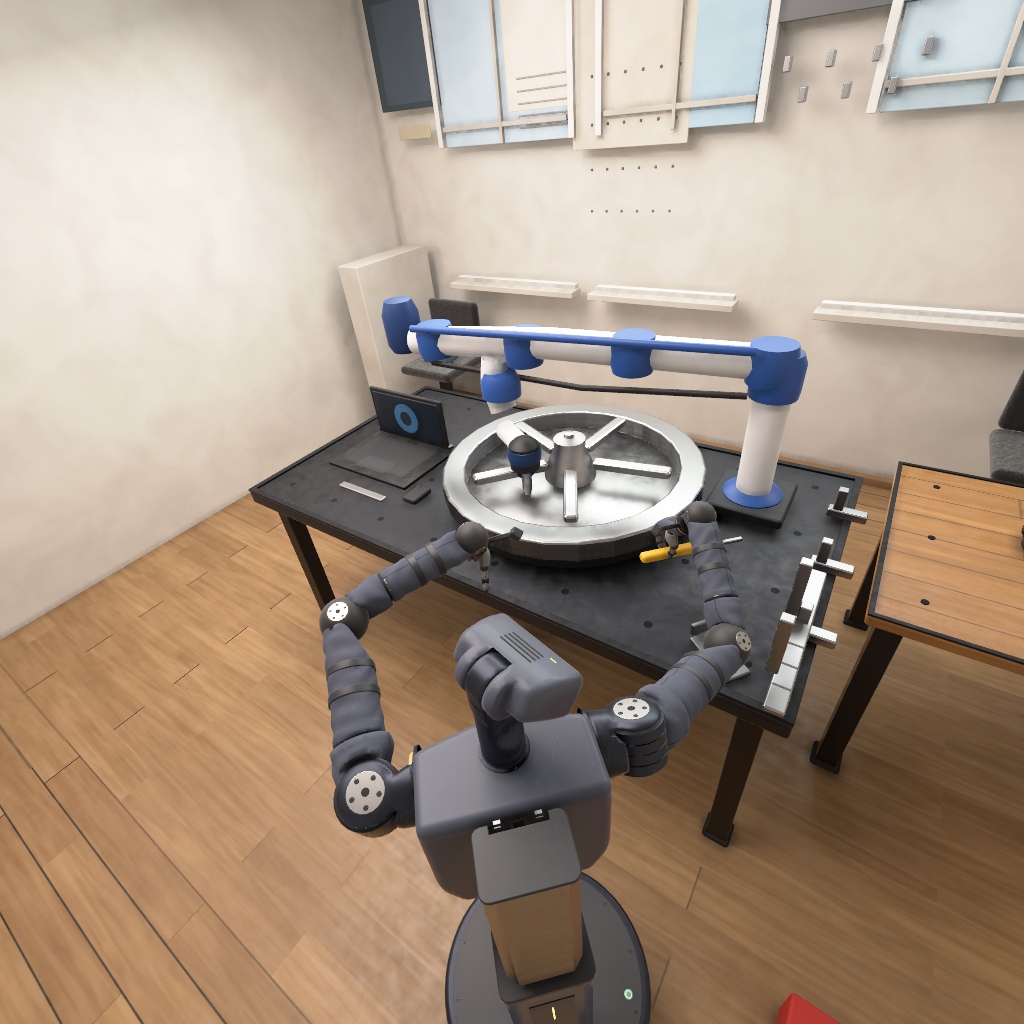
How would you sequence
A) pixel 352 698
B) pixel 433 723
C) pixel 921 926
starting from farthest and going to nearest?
pixel 433 723
pixel 921 926
pixel 352 698

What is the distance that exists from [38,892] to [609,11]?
458.7 centimetres

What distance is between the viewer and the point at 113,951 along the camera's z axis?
174.0 centimetres

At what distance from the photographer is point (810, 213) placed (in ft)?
9.342

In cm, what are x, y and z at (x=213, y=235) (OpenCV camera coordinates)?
(-182.6, -169.1, 327.8)

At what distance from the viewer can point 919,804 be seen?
187.3 cm

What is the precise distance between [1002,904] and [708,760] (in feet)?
2.908

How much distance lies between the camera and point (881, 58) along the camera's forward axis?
230.9cm

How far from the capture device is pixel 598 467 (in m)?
2.000

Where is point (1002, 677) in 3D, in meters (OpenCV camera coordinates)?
(2.041, 0.689, 2.230)

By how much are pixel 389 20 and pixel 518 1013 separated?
4.791 meters

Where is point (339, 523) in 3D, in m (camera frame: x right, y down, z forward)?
(-0.668, 0.045, 2.074)

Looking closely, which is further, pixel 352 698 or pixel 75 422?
pixel 75 422

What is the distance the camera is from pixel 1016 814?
1.822 metres

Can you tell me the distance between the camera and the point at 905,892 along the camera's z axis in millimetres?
1676

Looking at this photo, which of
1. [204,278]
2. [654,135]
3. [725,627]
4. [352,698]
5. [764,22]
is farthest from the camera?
[204,278]

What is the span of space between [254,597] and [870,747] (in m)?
3.025

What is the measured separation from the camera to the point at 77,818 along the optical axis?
6.904 ft

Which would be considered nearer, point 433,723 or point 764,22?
point 433,723

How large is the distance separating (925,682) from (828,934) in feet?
3.765

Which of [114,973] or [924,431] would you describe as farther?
[924,431]

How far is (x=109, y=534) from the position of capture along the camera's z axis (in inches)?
128.09

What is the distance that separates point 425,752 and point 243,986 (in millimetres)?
1502
